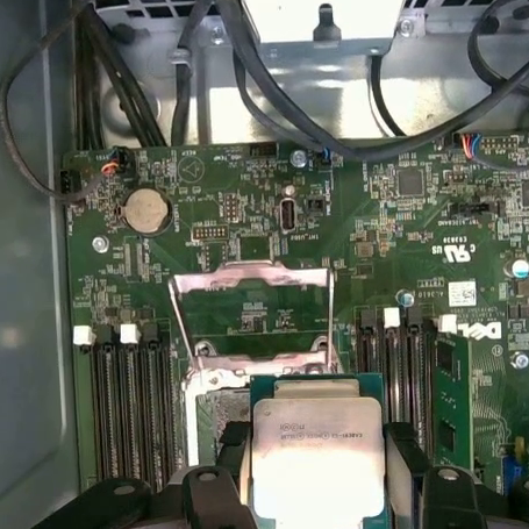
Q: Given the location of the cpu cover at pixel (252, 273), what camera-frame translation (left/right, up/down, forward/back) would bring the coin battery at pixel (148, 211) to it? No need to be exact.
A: 2 inches right; 1 inch down; 0 inches forward.
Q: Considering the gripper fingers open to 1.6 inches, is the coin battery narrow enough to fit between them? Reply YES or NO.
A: YES.
